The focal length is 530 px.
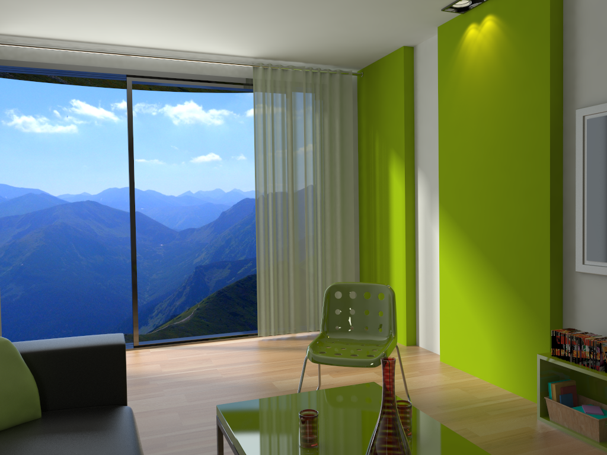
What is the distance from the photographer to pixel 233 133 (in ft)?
36.0

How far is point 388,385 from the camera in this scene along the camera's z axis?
1.66 meters

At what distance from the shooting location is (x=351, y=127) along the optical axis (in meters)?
5.23

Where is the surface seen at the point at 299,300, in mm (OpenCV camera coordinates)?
(-37, 706, 5107)

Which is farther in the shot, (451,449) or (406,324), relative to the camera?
(406,324)

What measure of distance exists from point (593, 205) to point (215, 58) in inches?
135

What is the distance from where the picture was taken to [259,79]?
4.90 metres

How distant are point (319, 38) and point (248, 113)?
267 inches

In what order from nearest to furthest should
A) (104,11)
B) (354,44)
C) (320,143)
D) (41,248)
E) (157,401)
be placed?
(157,401) → (104,11) → (354,44) → (320,143) → (41,248)

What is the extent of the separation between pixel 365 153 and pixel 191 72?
184 centimetres

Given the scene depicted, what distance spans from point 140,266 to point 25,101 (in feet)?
12.3

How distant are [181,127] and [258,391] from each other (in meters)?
8.22

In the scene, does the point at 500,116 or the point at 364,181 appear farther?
the point at 364,181

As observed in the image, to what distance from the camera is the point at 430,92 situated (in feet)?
14.4

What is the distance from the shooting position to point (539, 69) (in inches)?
125

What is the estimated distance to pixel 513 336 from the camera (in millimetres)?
3434

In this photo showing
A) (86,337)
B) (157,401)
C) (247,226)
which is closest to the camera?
(86,337)

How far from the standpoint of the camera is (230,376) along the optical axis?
3885mm

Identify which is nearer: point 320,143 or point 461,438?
point 461,438

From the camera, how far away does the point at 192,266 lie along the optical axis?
10.9m

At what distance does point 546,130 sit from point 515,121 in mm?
272

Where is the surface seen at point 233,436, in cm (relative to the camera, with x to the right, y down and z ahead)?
(-28, 82, 207)

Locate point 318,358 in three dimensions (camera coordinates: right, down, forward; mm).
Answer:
(84, 727, 2909)
